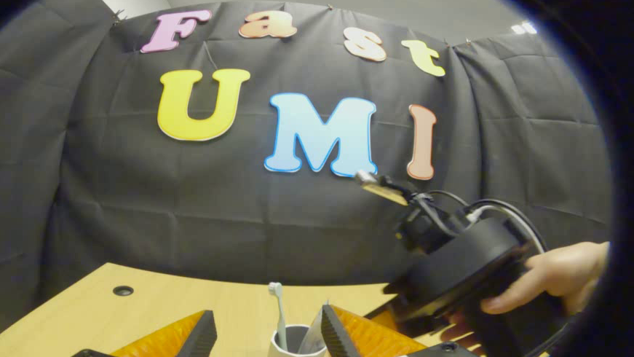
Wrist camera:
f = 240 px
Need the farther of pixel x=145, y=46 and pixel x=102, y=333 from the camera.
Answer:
pixel x=145, y=46
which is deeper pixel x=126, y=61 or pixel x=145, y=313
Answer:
pixel x=126, y=61
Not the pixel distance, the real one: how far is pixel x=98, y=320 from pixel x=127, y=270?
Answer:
321 mm
